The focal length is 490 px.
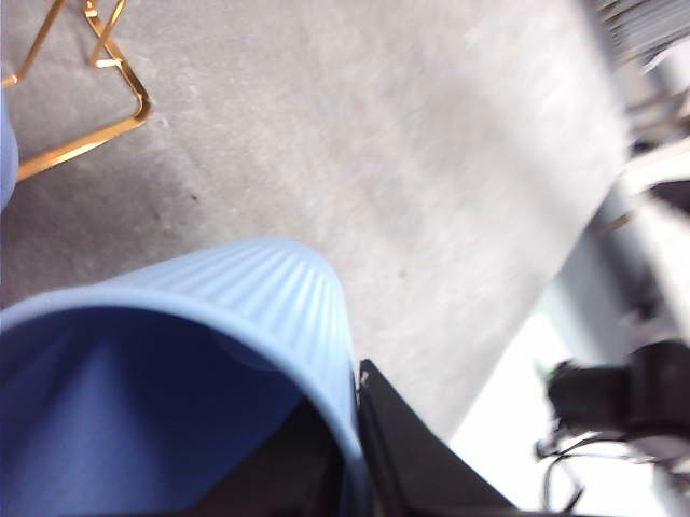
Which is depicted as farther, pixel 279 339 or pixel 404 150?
pixel 404 150

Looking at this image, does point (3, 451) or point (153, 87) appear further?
point (153, 87)

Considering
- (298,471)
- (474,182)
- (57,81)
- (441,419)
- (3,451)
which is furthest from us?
(474,182)

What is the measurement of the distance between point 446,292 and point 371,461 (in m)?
0.321

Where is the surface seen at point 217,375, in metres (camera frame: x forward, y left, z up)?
(0.174, 0.048, -0.041)

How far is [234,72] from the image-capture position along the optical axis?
1.009ft

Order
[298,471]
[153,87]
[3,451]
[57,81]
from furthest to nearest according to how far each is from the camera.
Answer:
[153,87]
[57,81]
[3,451]
[298,471]

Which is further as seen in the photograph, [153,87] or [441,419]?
[441,419]

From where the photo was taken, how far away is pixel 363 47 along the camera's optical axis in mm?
384

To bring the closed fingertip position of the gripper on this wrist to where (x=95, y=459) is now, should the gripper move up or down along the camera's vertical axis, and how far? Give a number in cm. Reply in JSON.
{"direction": "down", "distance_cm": 1.9}

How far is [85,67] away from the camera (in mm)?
253

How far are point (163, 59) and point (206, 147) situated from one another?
0.053 m

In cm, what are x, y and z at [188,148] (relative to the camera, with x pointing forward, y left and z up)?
(28.1, 9.4, 6.4)

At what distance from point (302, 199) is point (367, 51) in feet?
0.476

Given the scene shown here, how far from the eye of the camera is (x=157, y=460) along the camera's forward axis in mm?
134

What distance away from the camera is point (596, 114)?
0.633 metres

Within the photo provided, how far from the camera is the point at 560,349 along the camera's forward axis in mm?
494

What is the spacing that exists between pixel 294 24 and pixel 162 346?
0.886ft

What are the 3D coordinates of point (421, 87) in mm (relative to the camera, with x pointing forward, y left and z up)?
(419, -58, 147)

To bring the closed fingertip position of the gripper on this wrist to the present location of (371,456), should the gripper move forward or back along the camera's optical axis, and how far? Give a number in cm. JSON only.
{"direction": "back", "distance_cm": 3.5}

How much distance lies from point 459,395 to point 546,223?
22.5 centimetres

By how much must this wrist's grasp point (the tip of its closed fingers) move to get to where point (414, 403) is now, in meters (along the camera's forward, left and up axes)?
(0.234, -0.044, -0.076)

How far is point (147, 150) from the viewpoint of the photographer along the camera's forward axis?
266mm

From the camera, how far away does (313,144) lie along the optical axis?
33.8cm

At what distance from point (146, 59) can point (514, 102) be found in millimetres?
374

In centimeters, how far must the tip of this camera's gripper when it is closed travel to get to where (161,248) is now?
17.7

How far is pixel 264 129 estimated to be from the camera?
1.033 ft
